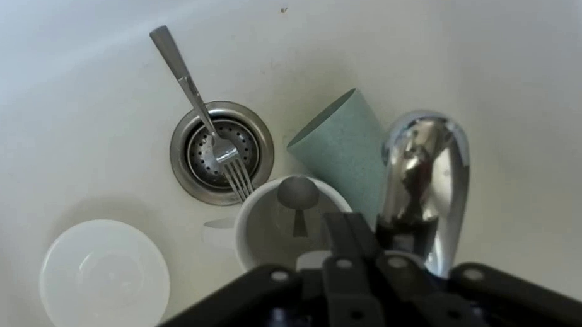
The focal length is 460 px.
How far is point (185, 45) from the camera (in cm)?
49.1
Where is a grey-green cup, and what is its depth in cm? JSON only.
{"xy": [336, 145], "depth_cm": 41.7}
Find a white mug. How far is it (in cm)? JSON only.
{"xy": [249, 234], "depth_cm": 38.9}
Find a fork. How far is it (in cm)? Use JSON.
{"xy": [226, 155], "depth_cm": 51.1}
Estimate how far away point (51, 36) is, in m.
0.47
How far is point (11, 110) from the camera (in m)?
0.50
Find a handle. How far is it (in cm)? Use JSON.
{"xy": [159, 35], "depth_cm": 48.9}
